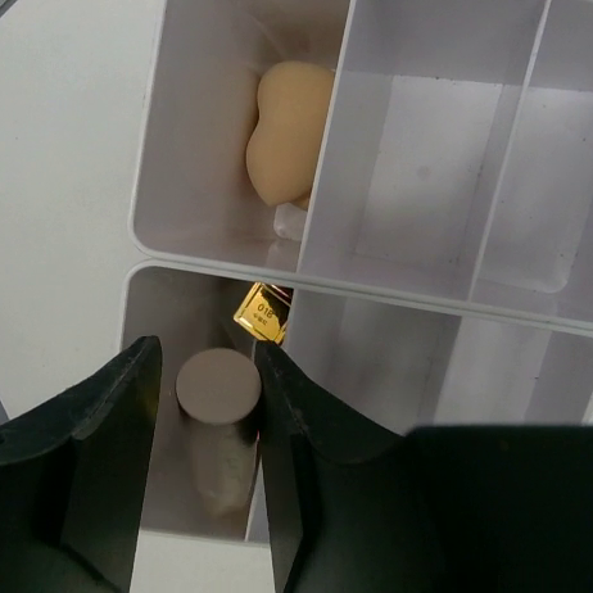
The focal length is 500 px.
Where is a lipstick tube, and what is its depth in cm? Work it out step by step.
Pixel: (212, 390)
Edge pixels: (186, 433), (257, 433)
Size in the image = 257 - 186 = 71 px
True size ≈ 1.8 cm
Depth = focal length · true size / size in the image = 500 · 1.8 / 71 = 12.7 cm
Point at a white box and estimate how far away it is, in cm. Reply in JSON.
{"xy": [327, 170], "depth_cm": 15.2}
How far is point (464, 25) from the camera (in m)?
0.168
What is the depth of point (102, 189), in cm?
31.4
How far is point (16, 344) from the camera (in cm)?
36.0
